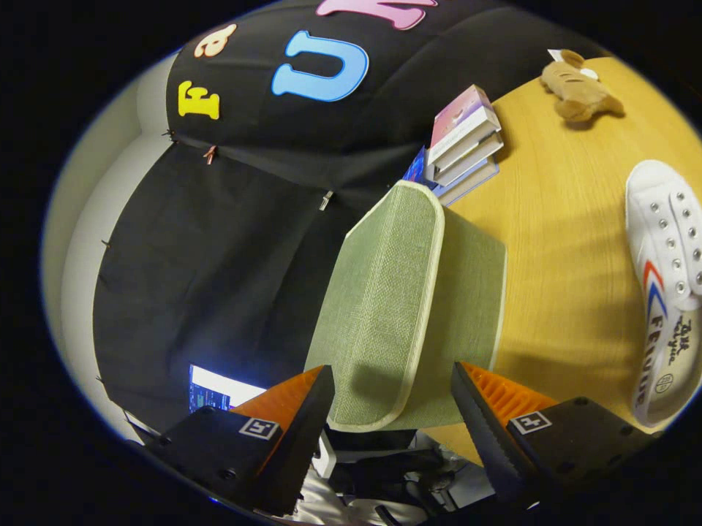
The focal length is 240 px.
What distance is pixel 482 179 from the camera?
367mm

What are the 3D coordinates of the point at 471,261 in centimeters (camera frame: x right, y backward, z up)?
(13.2, -24.2, 0.2)

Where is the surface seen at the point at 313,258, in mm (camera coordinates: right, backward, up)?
(-166, -1043, 21)

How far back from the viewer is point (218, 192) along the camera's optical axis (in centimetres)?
100.1

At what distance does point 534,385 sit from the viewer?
0.16 meters

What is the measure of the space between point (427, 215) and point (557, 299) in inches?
6.97

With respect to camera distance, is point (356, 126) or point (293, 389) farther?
point (356, 126)

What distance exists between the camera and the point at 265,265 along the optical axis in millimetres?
993

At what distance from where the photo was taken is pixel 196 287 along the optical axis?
89.2 centimetres

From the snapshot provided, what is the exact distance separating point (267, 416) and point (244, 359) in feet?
3.22

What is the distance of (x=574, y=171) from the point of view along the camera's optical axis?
0.623 ft

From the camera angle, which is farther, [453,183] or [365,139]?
[365,139]

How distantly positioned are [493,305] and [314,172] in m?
1.04

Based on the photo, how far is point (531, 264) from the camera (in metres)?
0.24

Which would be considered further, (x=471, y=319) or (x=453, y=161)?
(x=453, y=161)

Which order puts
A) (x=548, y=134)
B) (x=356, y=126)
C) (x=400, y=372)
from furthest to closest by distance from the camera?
(x=356, y=126)
(x=548, y=134)
(x=400, y=372)

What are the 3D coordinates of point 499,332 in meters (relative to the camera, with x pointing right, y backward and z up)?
(0.177, -0.240, -0.097)

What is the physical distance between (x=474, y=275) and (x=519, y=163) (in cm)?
26.8

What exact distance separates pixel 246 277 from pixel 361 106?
2.848 feet

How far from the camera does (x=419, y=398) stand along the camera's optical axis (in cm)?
18.5

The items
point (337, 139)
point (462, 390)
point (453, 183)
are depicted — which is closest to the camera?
point (462, 390)

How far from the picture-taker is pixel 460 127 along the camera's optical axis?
12.94 inches

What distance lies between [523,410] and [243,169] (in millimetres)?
1323
